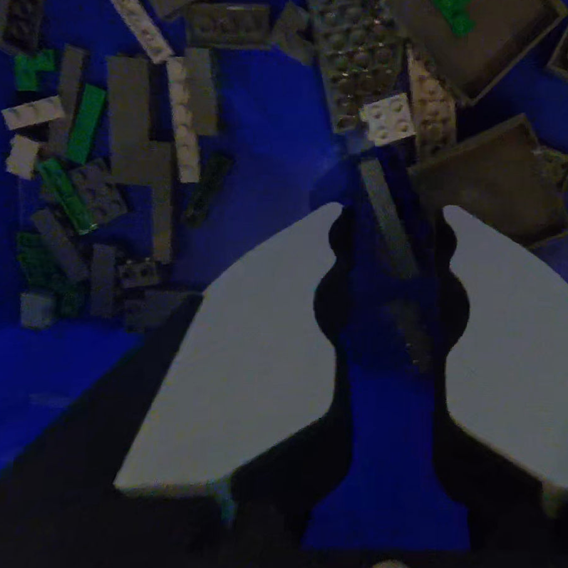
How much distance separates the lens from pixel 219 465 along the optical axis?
70mm

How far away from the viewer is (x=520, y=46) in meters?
0.16

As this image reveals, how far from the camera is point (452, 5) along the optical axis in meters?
0.16

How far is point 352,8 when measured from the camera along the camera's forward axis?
0.583ft

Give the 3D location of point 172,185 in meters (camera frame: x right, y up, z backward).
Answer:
(-0.041, 0.041, -0.215)

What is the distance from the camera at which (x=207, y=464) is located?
70 millimetres

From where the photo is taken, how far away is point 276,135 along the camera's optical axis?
0.20 metres

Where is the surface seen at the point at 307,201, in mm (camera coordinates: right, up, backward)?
(12, 35, -208)

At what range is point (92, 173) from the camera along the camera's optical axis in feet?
0.74

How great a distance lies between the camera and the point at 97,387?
85 millimetres

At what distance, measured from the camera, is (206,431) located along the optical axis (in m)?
0.07
